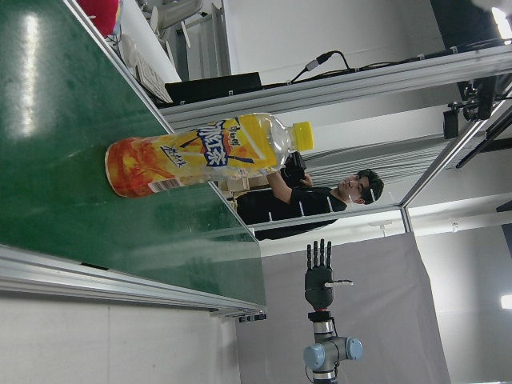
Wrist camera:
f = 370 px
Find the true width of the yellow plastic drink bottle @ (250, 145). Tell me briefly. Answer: In reality, the yellow plastic drink bottle @ (250, 145) is 2.2 inches wide.
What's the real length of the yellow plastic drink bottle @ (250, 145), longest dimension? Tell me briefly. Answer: The length of the yellow plastic drink bottle @ (250, 145) is about 8.6 inches.
